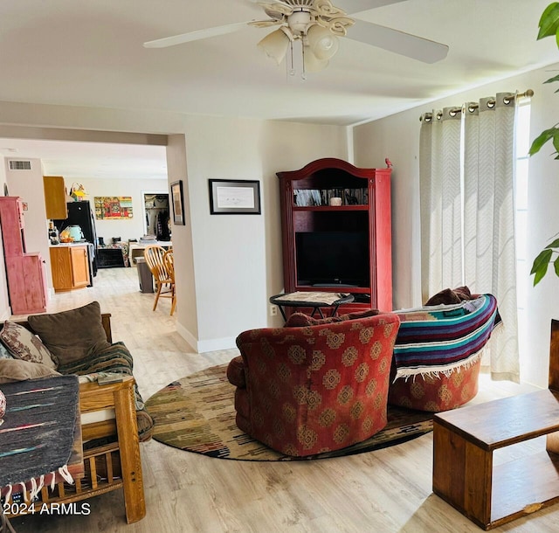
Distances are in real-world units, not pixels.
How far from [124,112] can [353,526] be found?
3.57m

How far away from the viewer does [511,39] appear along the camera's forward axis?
2551 millimetres

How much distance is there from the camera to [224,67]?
9.40ft

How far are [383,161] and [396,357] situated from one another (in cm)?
259

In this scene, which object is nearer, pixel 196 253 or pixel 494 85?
pixel 494 85

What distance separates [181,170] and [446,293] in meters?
2.77

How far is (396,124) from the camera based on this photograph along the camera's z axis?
14.6 ft

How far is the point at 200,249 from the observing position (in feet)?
14.4

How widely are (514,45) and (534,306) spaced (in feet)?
5.76

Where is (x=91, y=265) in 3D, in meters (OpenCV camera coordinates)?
(-3.80, -0.03, 9.07)

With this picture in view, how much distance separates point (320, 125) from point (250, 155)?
0.92 meters

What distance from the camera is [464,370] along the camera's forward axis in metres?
2.91

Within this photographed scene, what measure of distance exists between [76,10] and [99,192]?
1051 cm

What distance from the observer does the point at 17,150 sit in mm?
6488

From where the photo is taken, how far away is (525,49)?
8.91 feet

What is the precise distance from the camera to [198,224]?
4.35 metres

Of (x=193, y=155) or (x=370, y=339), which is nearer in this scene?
(x=370, y=339)

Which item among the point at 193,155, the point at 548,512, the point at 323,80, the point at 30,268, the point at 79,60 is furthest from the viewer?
the point at 30,268

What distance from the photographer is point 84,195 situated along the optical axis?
10352mm

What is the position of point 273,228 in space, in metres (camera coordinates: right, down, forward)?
(-0.06, -0.40, 4.75)

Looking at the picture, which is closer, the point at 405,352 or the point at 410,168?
the point at 405,352

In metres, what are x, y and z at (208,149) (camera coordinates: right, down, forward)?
(-0.69, -1.12, 4.33)

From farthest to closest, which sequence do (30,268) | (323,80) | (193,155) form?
1. (30,268)
2. (193,155)
3. (323,80)
